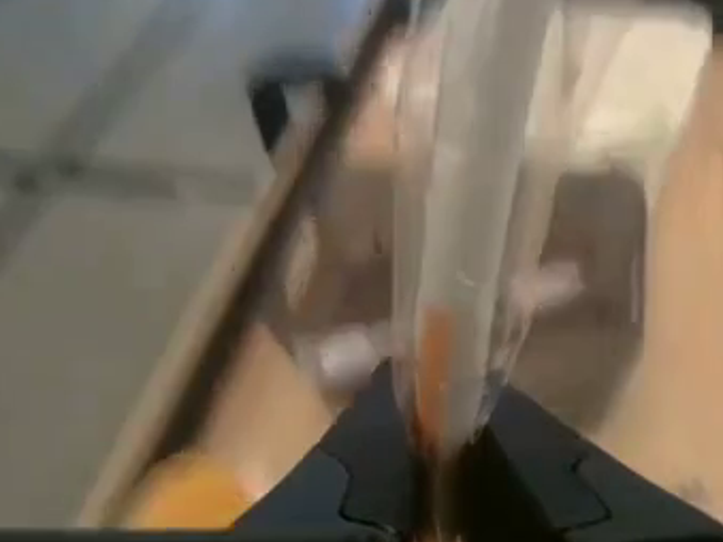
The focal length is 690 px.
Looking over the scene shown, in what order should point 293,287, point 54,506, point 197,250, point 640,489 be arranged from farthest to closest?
1. point 197,250
2. point 54,506
3. point 293,287
4. point 640,489

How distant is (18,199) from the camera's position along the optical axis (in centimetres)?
208.4

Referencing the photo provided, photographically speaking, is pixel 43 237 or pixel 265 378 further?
pixel 43 237

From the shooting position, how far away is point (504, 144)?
76mm

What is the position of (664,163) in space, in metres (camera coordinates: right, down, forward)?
(0.183, -0.065, 0.412)

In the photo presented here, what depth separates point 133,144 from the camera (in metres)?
2.128

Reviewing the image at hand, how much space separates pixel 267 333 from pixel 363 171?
0.152 meters

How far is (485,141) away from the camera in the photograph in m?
0.076

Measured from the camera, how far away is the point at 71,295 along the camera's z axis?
1784mm

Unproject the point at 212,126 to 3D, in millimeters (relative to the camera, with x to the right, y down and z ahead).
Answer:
(-450, -436, 2097)

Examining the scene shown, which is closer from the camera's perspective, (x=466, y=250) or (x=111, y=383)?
(x=466, y=250)

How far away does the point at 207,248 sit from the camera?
1.779m

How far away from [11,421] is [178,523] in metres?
1.458

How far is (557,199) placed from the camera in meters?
0.418

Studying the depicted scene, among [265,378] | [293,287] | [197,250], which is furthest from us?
[197,250]

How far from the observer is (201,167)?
198.4 centimetres

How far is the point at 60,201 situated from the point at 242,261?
1.751 m

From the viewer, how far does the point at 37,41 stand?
267.8 centimetres

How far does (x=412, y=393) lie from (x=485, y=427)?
0.037 feet

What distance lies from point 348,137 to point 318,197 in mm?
66

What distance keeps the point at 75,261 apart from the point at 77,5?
1.459 meters

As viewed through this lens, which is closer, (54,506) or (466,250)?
(466,250)

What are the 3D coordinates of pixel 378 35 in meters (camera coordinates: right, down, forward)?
(0.016, -0.214, 0.627)
